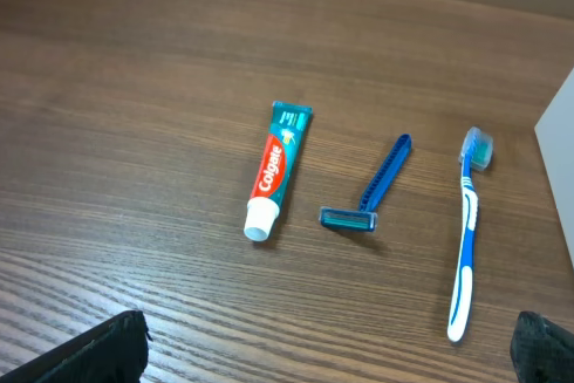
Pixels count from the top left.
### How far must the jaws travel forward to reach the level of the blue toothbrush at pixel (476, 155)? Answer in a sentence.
Projected onto the approach axis, the distance from the fingertips to the blue toothbrush at pixel (476, 155) comes to 22.5 centimetres.

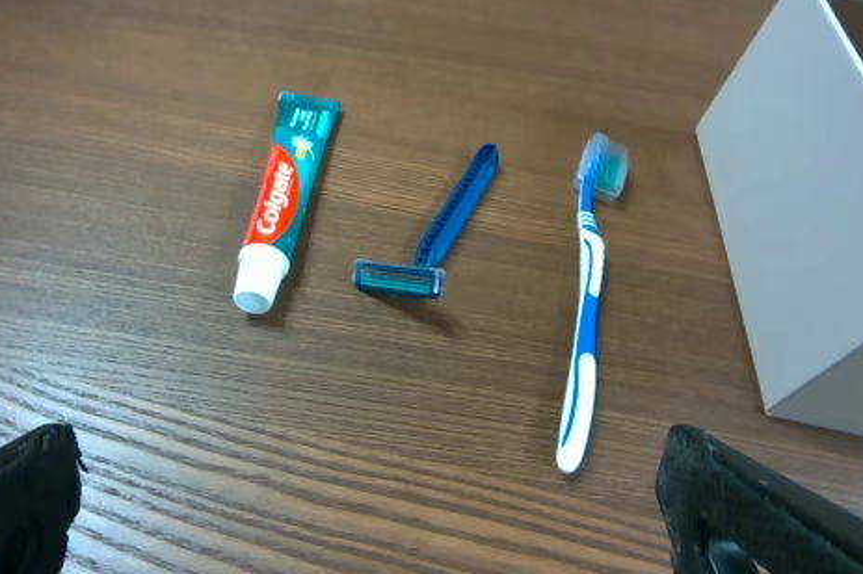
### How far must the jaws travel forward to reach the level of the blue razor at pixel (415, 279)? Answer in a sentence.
Projected onto the approach axis, the distance from the fingertips to the blue razor at pixel (415, 279) comes to 15.3 centimetres.

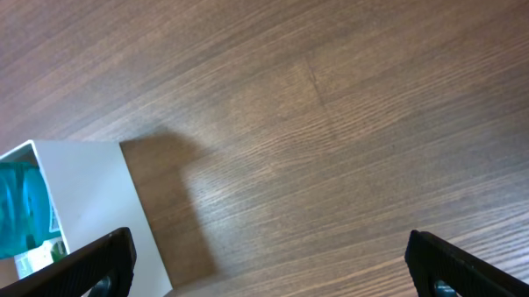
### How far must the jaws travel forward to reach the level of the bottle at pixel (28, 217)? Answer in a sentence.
Projected onto the approach axis, the distance from the fingertips to the bottle at pixel (28, 217) comes to 10.9 centimetres.

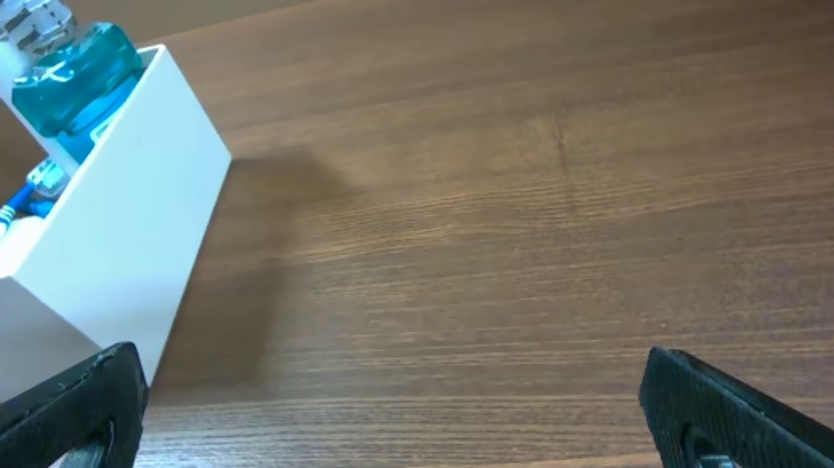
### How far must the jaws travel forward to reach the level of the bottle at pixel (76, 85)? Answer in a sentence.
Projected onto the approach axis, the distance from the fingertips to the bottle at pixel (76, 85) comes to 20.2 centimetres.

